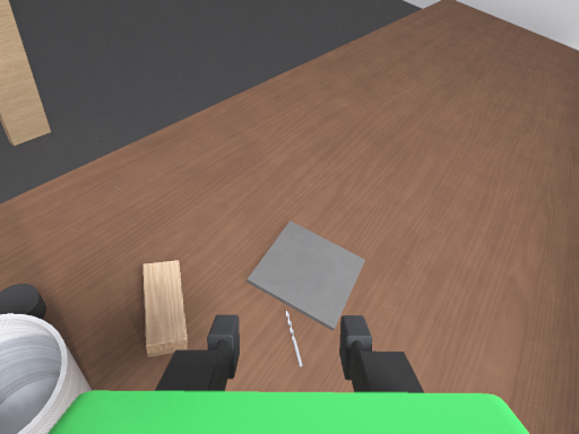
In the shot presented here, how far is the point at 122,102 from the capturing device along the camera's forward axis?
175.3 cm

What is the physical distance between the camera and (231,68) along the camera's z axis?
2201 mm

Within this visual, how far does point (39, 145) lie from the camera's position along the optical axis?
1451 mm

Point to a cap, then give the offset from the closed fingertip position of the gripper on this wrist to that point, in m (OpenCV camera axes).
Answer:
(22,301), offset (-0.238, 0.029, 0.181)

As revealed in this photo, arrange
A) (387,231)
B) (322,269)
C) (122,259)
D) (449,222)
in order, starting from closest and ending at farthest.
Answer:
1. (122,259)
2. (322,269)
3. (387,231)
4. (449,222)

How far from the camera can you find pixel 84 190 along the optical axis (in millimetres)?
452

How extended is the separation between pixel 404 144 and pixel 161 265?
0.498m

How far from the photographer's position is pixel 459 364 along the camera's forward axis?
1.302 feet

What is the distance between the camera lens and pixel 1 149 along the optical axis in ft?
4.579

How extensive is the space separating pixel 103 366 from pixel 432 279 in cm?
38.3

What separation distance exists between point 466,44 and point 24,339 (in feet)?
4.392

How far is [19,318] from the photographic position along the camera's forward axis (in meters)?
0.231

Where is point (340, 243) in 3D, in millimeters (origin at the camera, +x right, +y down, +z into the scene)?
(68, 35, 480)

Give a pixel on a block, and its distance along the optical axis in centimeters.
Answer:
[164, 309], 34.3 centimeters

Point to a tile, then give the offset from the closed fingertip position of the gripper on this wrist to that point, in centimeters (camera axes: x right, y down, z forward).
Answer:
[308,274], offset (2.2, 2.1, 28.6)

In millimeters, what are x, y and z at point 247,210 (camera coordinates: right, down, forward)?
(-56, -8, 485)

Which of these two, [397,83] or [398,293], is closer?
[398,293]

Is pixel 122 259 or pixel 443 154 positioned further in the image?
pixel 443 154

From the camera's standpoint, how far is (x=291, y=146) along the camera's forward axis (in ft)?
1.977

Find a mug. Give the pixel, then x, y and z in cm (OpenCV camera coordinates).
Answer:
(35, 375), at (-20.6, 12.9, 29.5)

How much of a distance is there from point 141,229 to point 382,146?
1.434ft
